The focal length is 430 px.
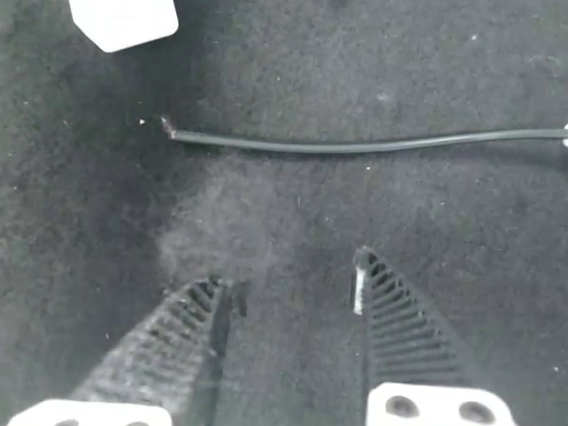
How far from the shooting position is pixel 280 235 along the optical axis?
0.518 feet

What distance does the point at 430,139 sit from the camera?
0.499 feet

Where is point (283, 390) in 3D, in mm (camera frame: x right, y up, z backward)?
(0, -64, -158)

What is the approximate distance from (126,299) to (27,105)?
0.265ft

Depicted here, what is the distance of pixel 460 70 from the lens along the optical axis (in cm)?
15.3

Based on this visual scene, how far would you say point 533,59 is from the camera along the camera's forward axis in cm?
15.1

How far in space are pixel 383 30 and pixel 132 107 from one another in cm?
9.5

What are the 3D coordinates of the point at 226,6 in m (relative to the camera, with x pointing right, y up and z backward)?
(-0.021, 0.075, -0.158)

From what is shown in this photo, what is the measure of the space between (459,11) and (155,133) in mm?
116

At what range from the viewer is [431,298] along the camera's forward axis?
0.506ft

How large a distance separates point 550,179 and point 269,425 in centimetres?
13.2

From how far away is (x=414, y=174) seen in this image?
15.4 cm

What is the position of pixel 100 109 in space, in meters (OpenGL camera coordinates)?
(-0.068, 0.038, -0.161)

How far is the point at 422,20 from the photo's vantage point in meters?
0.15

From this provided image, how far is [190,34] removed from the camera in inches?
6.26

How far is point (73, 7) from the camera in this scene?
0.451 ft

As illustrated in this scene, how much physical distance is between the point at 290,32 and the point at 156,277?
10.2 cm

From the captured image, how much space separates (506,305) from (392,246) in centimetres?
4.4
